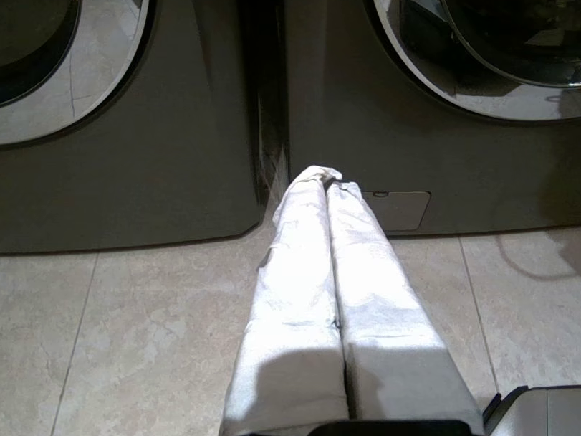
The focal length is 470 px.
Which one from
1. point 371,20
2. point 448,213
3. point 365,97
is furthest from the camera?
point 448,213

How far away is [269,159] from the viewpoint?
0.793 metres

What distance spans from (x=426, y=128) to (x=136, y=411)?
593 mm

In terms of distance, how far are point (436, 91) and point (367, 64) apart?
9.6cm

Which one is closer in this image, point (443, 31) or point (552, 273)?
point (443, 31)

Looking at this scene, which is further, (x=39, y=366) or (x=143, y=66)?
(x=39, y=366)

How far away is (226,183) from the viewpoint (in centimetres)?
73.8

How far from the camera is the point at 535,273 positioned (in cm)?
81.2

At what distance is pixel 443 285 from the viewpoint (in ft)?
2.626

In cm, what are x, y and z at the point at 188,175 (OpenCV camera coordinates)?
(-15.6, -6.5, 70.6)

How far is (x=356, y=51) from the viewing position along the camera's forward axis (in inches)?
20.93

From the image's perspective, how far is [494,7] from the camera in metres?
0.496

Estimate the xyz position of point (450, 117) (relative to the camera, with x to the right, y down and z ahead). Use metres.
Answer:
(0.212, -0.133, 0.613)

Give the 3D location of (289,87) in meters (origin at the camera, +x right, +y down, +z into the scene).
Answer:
(-0.001, -0.169, 0.602)

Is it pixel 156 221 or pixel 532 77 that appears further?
pixel 156 221

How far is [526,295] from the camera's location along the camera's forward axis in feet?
2.581

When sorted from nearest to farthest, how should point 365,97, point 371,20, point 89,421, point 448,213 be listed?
1. point 371,20
2. point 365,97
3. point 89,421
4. point 448,213

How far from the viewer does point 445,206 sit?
77.6cm

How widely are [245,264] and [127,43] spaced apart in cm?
44.7

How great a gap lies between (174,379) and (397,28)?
1.937ft

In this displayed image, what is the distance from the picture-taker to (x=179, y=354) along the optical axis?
74.4cm

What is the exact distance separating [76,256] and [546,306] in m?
0.838

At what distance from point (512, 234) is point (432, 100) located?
1.318 ft
